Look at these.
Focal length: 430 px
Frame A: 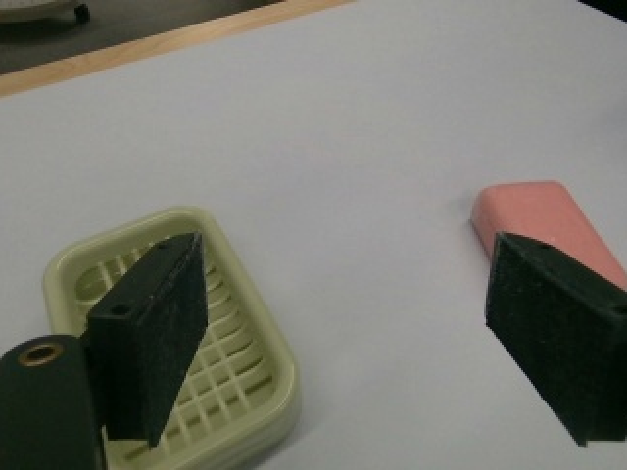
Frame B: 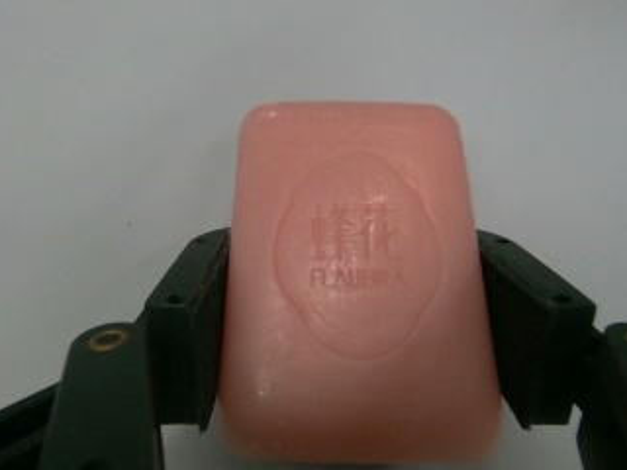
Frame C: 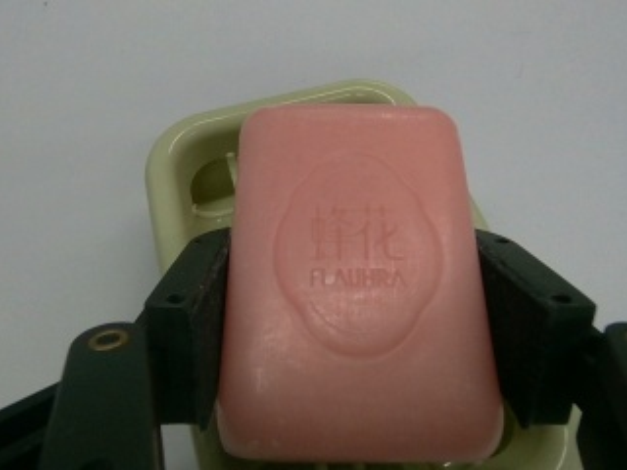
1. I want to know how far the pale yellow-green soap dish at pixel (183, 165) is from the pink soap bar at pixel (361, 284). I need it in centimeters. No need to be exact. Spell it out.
Seven centimetres
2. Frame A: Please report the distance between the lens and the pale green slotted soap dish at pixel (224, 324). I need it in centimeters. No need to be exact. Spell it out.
Twenty centimetres
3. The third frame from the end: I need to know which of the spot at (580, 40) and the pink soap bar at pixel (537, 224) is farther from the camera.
The spot at (580, 40)
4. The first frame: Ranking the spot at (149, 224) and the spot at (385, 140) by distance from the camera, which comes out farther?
The spot at (385, 140)
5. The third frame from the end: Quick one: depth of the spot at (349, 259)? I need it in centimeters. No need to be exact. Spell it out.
Twenty-five centimetres
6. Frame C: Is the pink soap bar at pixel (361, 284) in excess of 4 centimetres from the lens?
Yes
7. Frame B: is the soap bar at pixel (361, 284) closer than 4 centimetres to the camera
No
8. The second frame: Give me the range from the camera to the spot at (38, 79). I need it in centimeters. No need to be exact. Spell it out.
Fourteen centimetres
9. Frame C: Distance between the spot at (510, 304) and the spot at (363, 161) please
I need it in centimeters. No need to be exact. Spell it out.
Four centimetres
